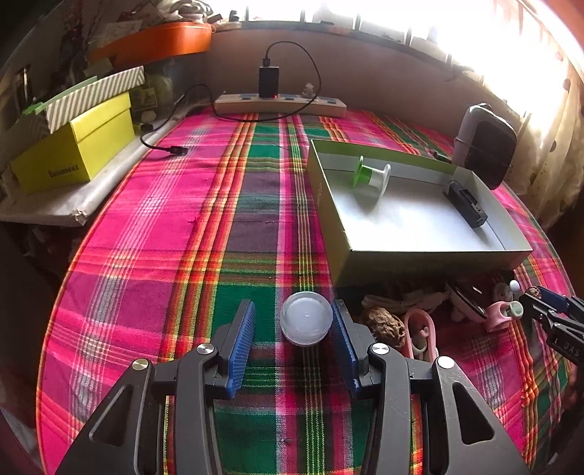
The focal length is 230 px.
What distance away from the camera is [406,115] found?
0.488 meters

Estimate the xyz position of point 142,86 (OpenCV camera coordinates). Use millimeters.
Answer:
(-314, -340, 301)

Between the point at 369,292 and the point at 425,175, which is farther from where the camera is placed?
the point at 425,175

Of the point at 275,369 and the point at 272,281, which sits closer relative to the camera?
the point at 275,369

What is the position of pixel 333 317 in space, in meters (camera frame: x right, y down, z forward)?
(0.021, 0.035, 0.108)

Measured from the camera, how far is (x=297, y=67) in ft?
1.388

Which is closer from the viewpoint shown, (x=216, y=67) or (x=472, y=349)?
(x=472, y=349)

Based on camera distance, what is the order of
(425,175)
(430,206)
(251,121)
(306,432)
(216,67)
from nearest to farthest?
(306,432), (430,206), (425,175), (251,121), (216,67)

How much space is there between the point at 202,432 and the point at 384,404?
5.1 centimetres

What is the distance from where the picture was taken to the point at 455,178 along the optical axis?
23.9 centimetres

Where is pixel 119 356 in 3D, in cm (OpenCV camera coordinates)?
(-10.5, 6.6, 9.5)

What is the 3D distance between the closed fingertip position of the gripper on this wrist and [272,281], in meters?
0.021

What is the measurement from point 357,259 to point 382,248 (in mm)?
60

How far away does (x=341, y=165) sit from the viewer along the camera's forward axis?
0.228m

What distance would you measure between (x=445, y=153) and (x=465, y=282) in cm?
35.5

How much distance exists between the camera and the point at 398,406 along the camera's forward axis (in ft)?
0.158

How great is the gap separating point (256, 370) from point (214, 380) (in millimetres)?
45

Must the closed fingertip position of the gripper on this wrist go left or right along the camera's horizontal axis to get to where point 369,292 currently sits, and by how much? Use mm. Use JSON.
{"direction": "right", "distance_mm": 52}

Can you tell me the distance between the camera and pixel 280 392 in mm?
99

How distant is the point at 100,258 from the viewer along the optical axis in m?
0.137

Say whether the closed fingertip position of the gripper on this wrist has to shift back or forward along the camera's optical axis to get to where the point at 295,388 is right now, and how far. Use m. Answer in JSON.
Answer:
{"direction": "back", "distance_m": 0.030}

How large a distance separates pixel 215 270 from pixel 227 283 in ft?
0.044

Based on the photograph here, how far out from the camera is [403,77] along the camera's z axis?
0.411 m

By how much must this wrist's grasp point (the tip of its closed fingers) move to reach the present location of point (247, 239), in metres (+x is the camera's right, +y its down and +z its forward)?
(-0.032, -0.041, 0.032)

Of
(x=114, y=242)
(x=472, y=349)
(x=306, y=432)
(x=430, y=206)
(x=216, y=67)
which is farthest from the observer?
(x=216, y=67)

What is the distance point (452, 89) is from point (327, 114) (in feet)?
1.427

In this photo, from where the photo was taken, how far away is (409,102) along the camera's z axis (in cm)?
45.9
